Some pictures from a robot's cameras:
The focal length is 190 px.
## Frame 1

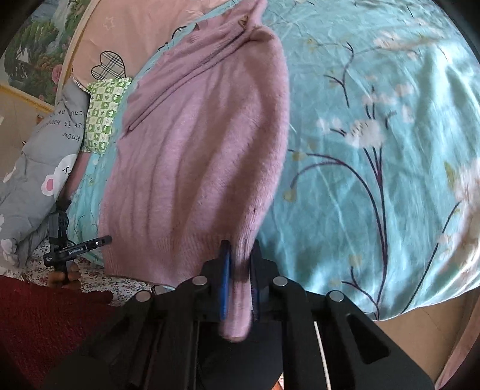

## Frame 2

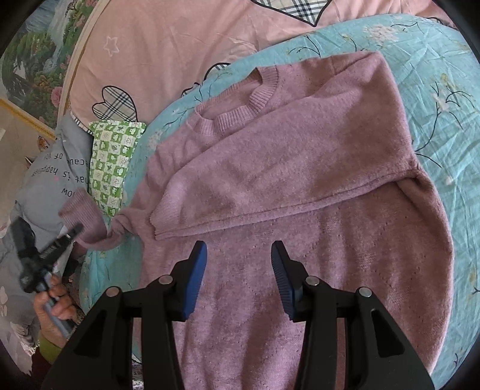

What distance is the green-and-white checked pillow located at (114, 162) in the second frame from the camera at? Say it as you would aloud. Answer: Fifty-one centimetres
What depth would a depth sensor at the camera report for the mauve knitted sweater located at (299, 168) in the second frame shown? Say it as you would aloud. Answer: Twenty centimetres
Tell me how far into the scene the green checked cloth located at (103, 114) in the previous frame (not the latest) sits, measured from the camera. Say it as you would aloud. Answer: Fifty-six centimetres
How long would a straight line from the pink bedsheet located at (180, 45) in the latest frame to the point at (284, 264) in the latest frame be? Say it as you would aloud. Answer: Forty-three centimetres
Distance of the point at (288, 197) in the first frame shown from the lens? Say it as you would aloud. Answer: Twelve centimetres
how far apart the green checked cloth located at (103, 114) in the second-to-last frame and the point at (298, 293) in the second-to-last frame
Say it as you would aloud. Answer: Eighty-six centimetres
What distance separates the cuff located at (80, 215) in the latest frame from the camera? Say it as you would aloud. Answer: Twenty-five centimetres
